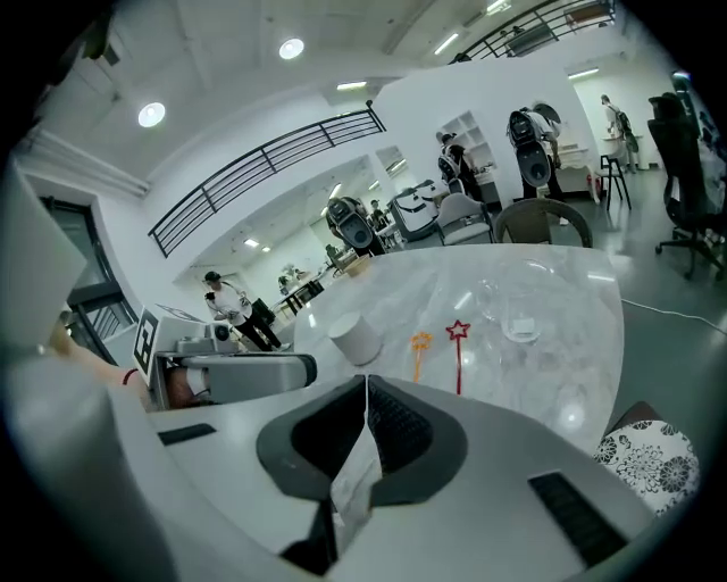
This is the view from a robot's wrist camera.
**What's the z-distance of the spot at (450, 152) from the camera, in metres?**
Around 2.22m.

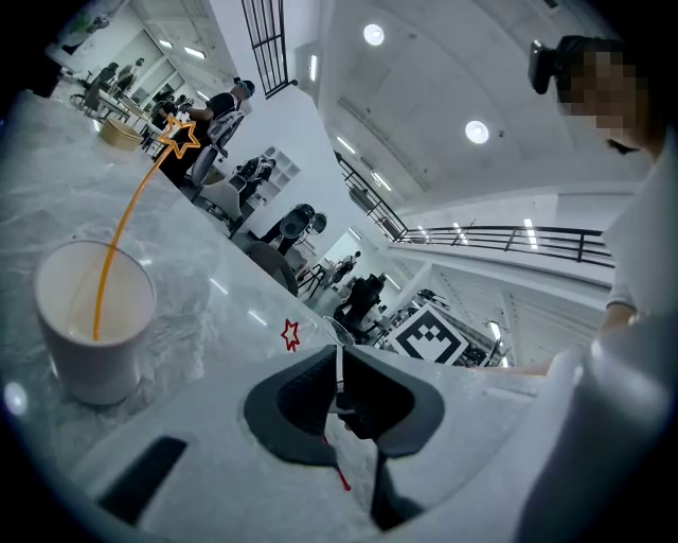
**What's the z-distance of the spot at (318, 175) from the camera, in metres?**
Around 3.42m.

